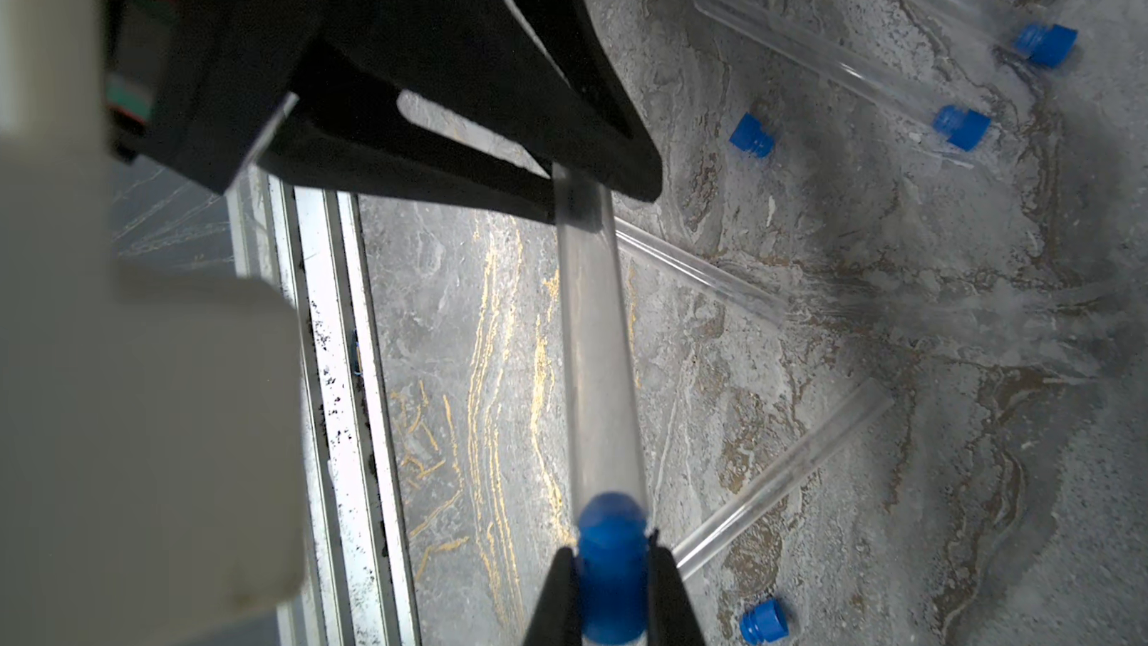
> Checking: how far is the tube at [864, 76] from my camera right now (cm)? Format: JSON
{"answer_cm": 25}
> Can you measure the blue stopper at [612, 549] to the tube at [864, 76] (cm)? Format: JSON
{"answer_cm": 26}
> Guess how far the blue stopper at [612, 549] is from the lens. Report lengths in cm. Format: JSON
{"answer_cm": 9}
